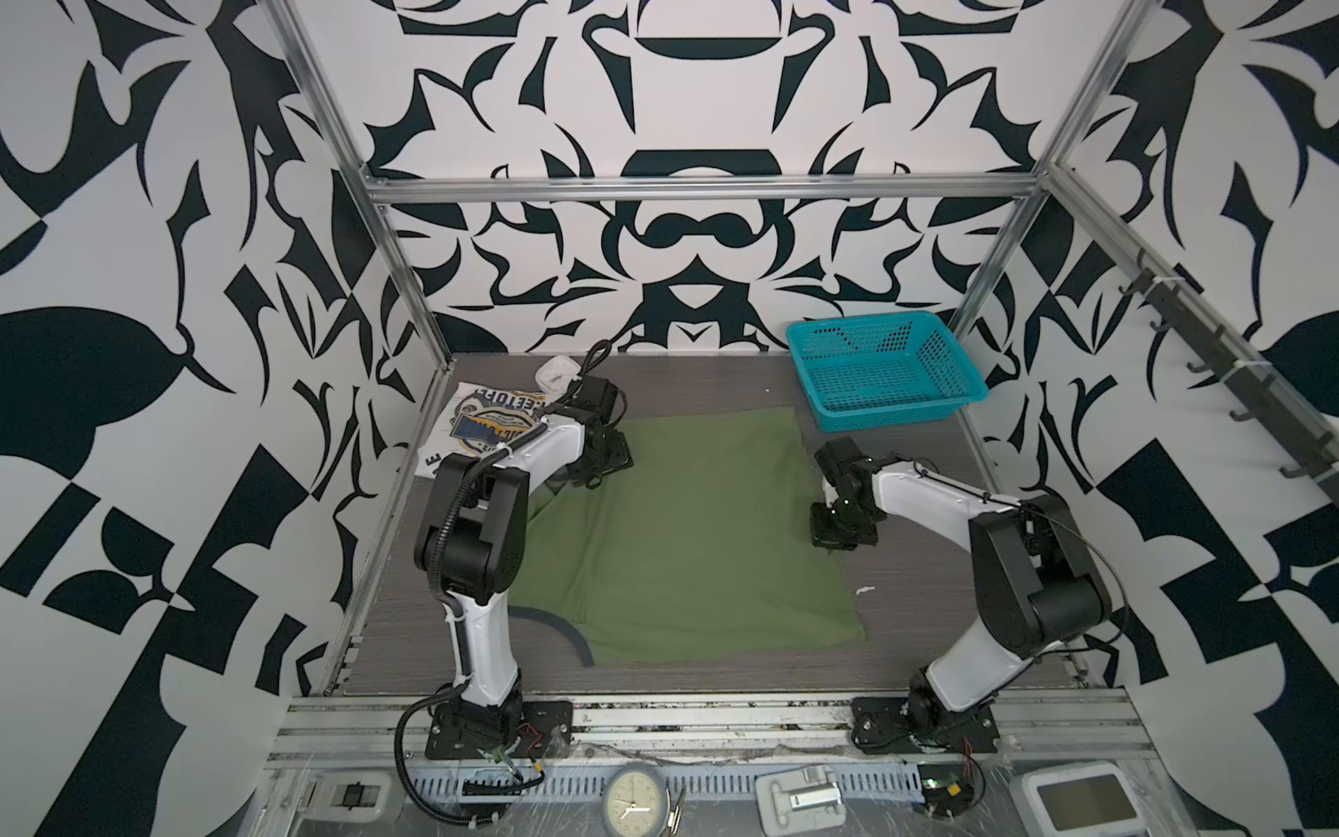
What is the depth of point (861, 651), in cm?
81.7
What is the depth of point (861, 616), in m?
0.84
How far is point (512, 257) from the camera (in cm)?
109.2
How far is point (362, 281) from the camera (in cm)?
96.4
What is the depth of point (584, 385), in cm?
82.3
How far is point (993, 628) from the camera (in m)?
0.51
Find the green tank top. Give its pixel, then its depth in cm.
(713, 539), 94.5 cm
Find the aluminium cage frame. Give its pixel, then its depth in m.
(385, 192), 0.953 m
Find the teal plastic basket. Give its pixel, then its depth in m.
(899, 367), 1.217 m
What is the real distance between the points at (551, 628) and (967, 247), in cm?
105.9
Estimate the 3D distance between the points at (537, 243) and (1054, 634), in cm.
100.5
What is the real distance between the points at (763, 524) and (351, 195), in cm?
94.6
